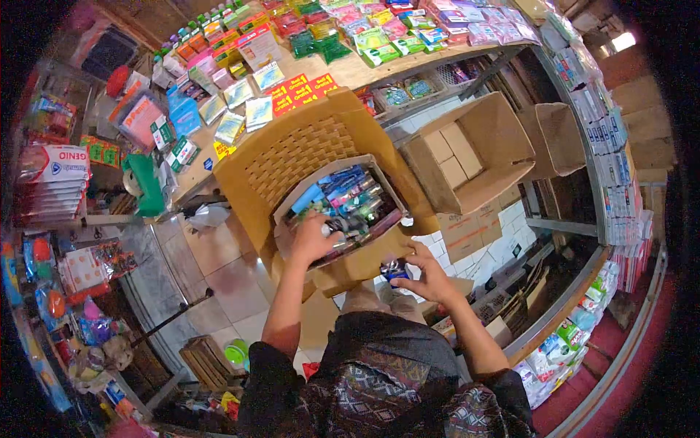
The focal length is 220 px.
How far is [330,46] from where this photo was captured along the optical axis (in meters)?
0.475

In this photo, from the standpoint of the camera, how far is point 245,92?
49.6 cm

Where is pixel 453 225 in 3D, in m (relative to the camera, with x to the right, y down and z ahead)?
(0.713, 0.044, 1.293)

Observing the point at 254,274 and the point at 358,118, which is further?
the point at 254,274

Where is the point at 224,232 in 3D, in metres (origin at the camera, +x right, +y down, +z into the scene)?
(-0.763, 0.089, 1.322)

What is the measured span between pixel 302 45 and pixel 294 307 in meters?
0.655

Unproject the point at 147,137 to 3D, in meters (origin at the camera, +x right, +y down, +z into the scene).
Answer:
(-0.581, -0.245, 0.447)

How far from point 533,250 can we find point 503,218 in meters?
0.430

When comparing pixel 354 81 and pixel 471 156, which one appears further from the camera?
pixel 471 156

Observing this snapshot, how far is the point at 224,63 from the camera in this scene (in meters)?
0.447

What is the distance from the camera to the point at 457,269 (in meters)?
1.319

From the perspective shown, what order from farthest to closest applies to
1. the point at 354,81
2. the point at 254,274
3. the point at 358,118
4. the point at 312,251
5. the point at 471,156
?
the point at 254,274
the point at 471,156
the point at 358,118
the point at 354,81
the point at 312,251

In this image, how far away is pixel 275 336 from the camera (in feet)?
1.260

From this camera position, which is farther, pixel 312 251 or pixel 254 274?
pixel 254 274

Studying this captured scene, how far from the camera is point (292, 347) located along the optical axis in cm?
40.0

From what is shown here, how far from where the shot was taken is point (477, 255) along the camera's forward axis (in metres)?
1.306

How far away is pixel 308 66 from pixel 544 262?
161.5cm

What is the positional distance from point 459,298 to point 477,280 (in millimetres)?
1235

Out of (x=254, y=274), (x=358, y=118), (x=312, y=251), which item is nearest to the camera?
(x=312, y=251)

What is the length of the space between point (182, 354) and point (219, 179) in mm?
1594

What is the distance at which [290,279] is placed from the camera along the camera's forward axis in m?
0.424

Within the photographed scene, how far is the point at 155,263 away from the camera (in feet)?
4.143

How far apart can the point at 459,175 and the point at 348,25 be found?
28.66 inches
